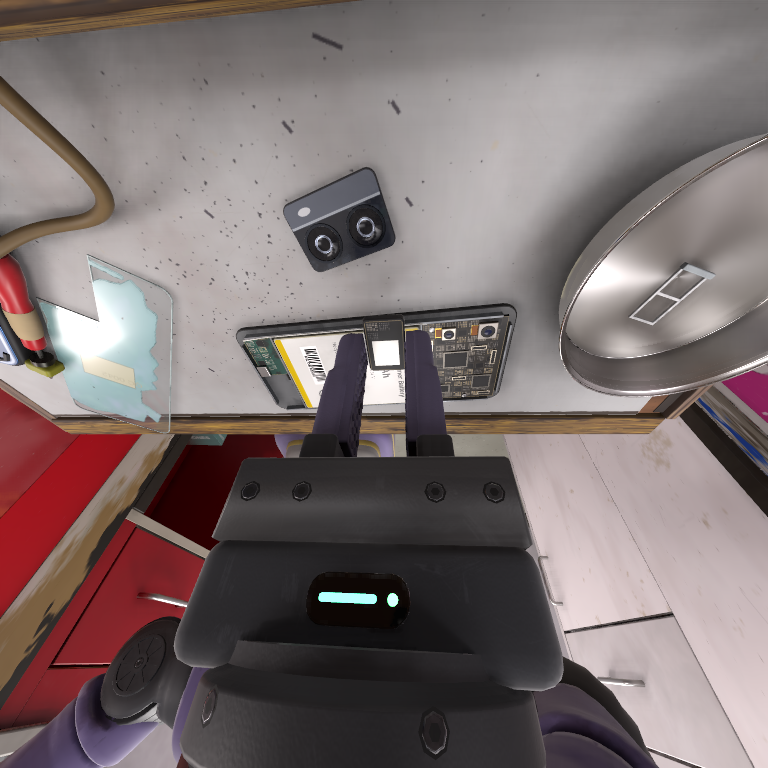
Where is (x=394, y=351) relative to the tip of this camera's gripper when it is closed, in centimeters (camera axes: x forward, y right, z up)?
(0.1, 0.4, -0.3)

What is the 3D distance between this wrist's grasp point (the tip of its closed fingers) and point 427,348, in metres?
0.024

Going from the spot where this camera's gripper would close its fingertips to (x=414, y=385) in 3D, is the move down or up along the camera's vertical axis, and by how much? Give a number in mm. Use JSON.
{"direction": "down", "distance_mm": 18}

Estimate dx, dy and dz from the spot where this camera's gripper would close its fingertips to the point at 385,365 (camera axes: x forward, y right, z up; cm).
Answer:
(0.8, 0.0, -0.9)

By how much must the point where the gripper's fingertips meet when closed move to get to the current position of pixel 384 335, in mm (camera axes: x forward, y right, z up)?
(-5, -1, 4)

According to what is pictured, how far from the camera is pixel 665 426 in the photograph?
0.498m

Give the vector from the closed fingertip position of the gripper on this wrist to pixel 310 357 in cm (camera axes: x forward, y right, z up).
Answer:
(4.2, -4.6, -0.1)

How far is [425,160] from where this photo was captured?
4.22 inches

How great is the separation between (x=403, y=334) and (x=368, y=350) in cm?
1.8

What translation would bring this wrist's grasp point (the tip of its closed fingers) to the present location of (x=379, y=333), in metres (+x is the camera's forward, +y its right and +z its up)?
(-0.006, -0.003, 0.005)

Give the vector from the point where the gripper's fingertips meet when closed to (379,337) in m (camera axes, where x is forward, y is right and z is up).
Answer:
(-0.005, -0.003, 0.003)

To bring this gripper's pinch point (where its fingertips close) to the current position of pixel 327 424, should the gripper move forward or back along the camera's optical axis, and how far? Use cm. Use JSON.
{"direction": "back", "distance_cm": 3.8}

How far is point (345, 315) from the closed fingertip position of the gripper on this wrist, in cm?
4.2

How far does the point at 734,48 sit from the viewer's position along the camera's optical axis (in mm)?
85

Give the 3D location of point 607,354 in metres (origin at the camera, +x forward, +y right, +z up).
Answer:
(0.158, 0.126, 0.017)

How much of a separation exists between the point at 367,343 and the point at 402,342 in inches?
0.63

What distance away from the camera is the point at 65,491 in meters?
0.413

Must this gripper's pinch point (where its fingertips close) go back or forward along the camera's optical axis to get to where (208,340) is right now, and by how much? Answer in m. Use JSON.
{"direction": "forward", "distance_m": 0.045}

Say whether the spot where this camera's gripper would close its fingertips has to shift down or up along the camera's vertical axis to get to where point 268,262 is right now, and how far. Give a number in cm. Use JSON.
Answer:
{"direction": "up", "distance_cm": 4.2}

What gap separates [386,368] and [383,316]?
28mm
